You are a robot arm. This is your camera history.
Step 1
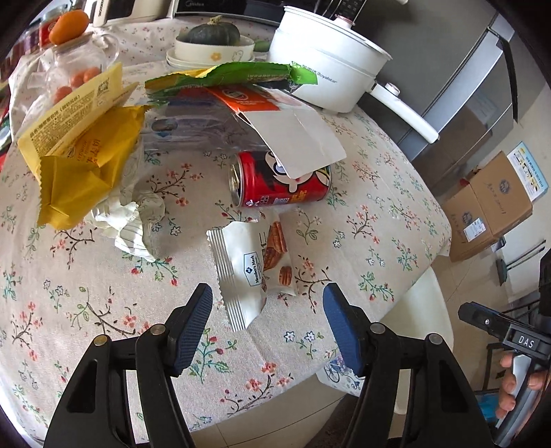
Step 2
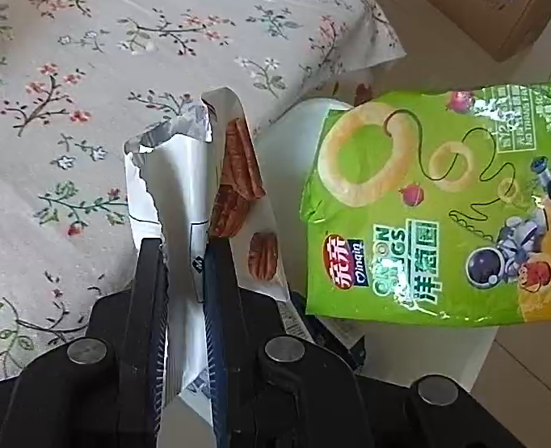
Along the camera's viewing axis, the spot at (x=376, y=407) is 0.078 m out.
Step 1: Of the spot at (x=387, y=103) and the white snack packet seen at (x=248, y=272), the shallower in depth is the white snack packet seen at (x=248, y=272).
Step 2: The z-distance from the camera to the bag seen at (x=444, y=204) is 0.267 m.
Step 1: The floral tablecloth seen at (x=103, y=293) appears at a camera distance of 0.125 m.
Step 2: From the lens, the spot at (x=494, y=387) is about 0.641 m away.
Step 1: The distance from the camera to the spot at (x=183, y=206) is 0.184 m.
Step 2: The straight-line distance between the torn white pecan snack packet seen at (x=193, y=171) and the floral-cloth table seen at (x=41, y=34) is 0.248 m.
